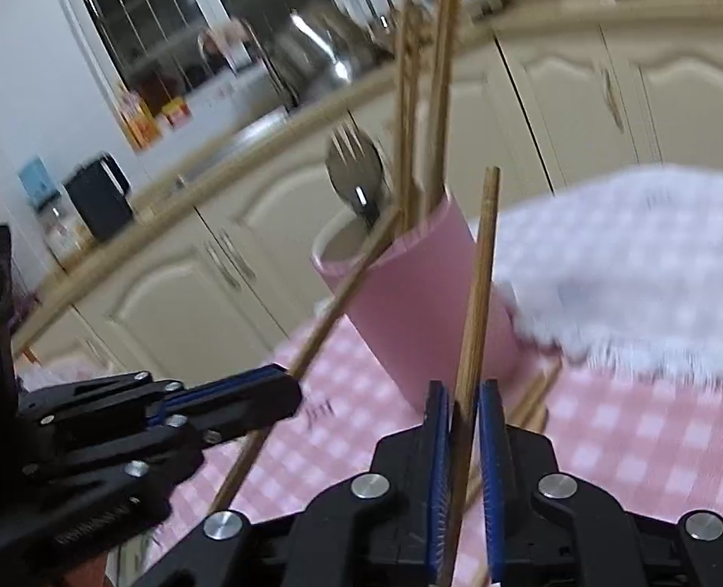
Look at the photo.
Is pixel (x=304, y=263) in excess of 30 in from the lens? yes
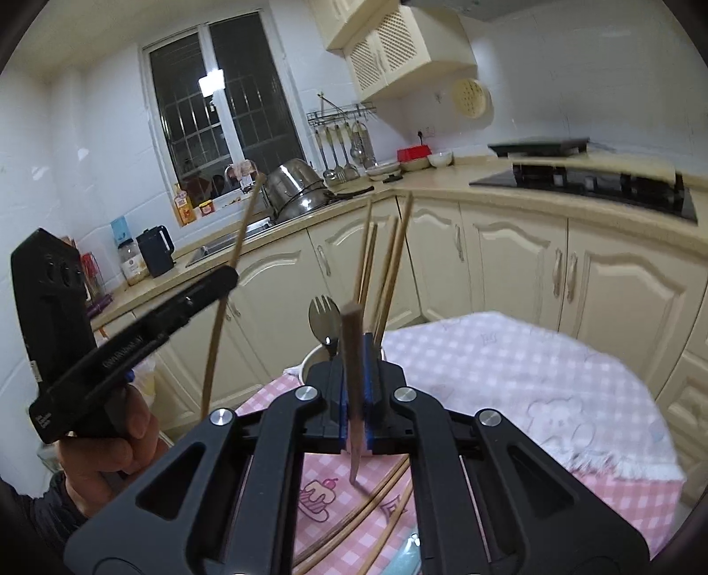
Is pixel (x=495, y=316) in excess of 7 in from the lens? yes
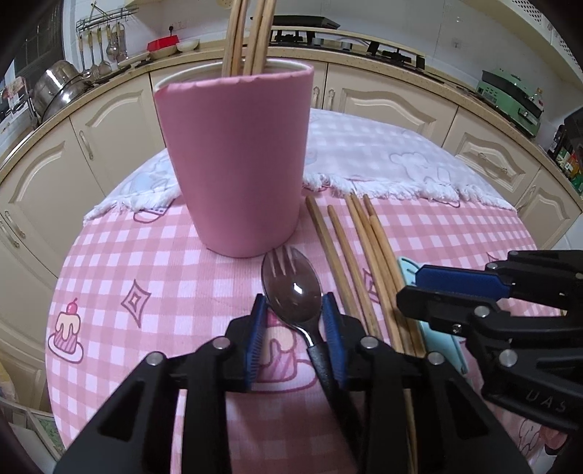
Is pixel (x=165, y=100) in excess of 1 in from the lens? yes
